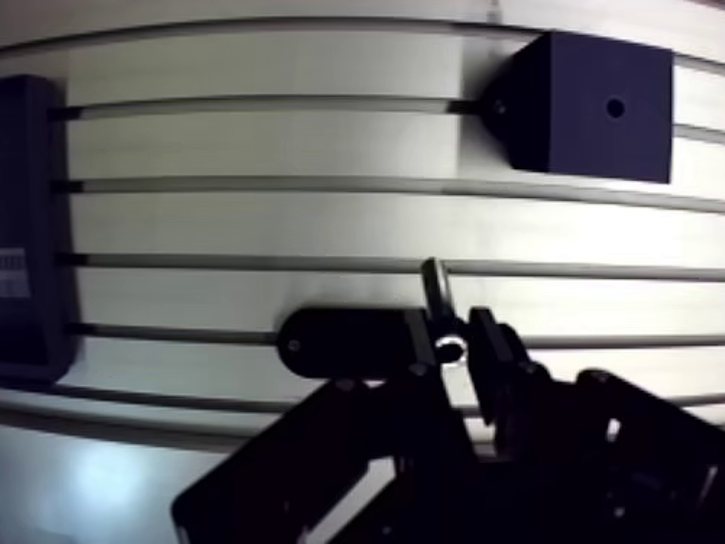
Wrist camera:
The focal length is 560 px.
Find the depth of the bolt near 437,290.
roughly 19.0cm

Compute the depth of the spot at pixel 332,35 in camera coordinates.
roughly 31.6cm

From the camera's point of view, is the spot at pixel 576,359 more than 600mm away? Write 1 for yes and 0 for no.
0

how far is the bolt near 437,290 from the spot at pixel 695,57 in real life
roughly 29.0cm

